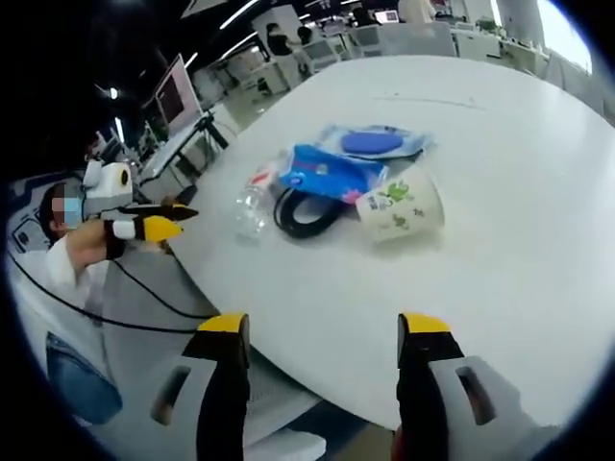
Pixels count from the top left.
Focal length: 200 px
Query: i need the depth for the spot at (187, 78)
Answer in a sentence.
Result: The spot at (187, 78) appears at a camera distance of 38.9 centimeters.
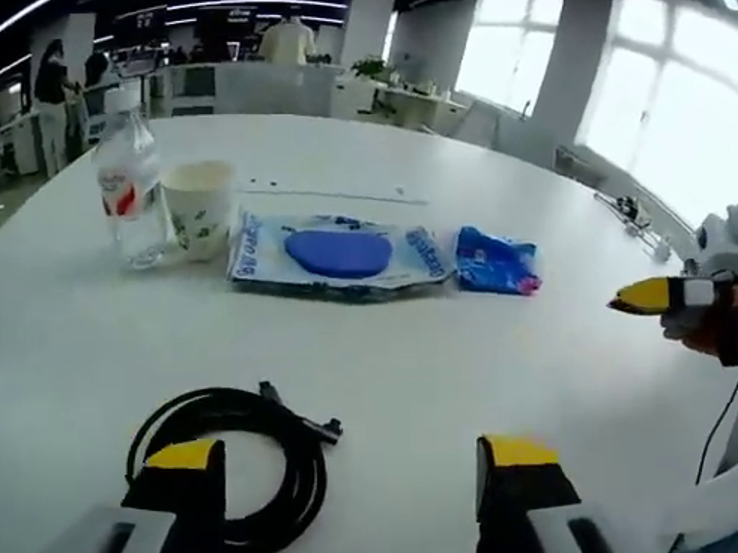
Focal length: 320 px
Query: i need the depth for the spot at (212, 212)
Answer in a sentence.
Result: The spot at (212, 212) appears at a camera distance of 25.2 centimeters.
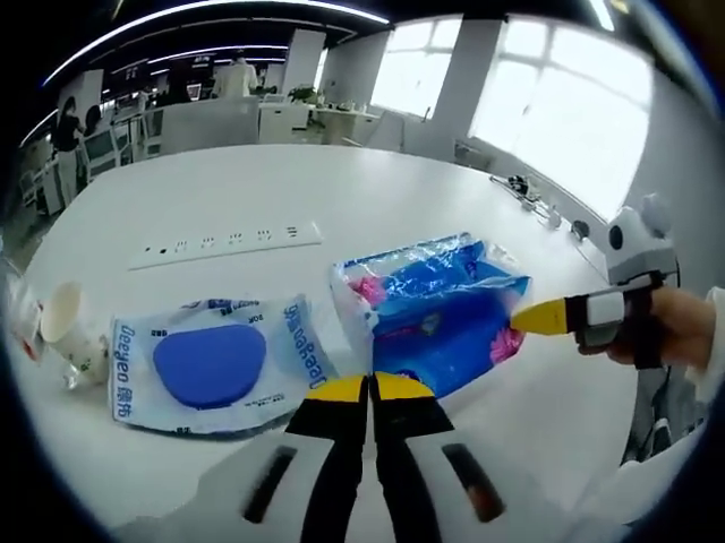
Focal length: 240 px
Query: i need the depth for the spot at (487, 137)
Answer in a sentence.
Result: The spot at (487, 137) appears at a camera distance of 202.6 centimeters.
